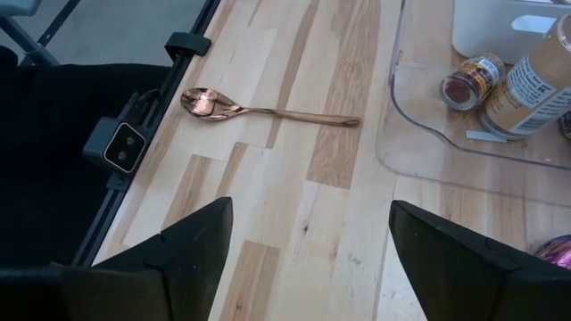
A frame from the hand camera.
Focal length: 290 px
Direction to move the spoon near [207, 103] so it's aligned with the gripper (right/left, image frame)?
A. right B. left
A
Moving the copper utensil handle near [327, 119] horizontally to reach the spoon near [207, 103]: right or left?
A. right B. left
B
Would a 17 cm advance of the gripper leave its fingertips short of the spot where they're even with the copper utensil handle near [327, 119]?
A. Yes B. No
A
